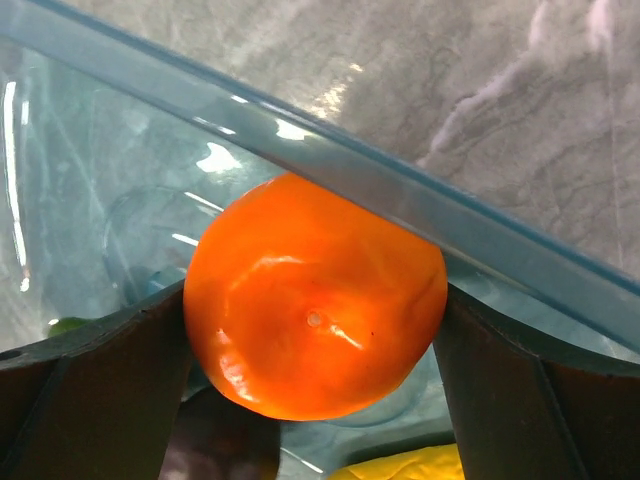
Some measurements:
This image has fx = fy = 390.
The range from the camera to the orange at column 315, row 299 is 104 millimeters.
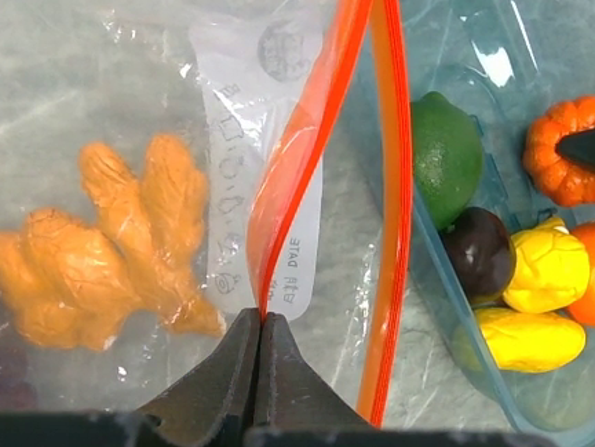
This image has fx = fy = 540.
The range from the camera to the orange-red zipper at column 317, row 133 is 149 millimeters.
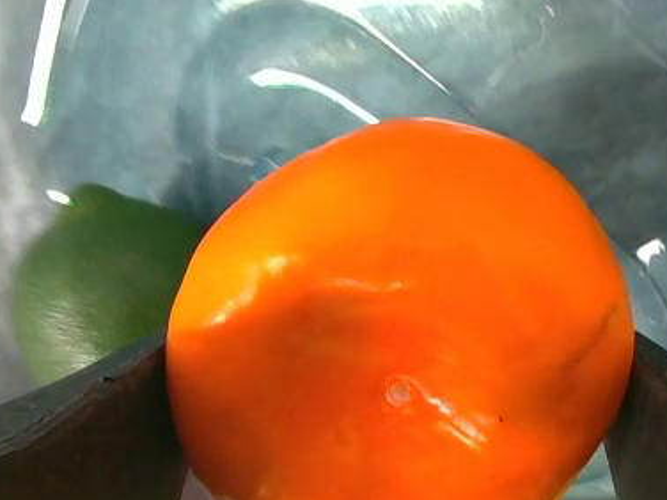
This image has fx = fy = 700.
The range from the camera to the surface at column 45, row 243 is 210 millimeters.
